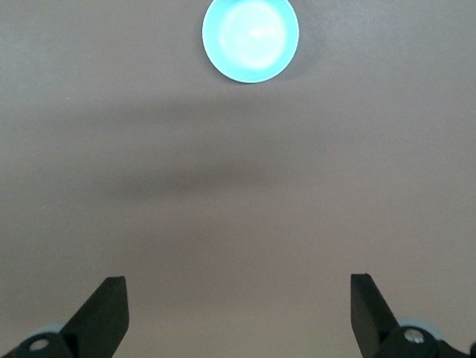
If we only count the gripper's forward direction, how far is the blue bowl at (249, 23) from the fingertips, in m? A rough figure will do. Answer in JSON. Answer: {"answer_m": 0.36}
